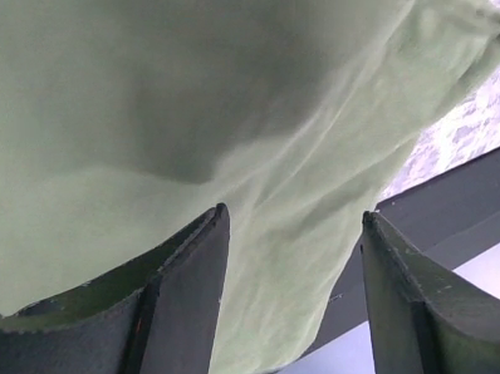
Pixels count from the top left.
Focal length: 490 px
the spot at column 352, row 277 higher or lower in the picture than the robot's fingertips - lower
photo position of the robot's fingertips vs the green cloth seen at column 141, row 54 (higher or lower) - lower
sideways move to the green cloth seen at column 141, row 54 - left 4.8 cm
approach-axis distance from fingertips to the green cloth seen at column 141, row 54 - 4.0 cm
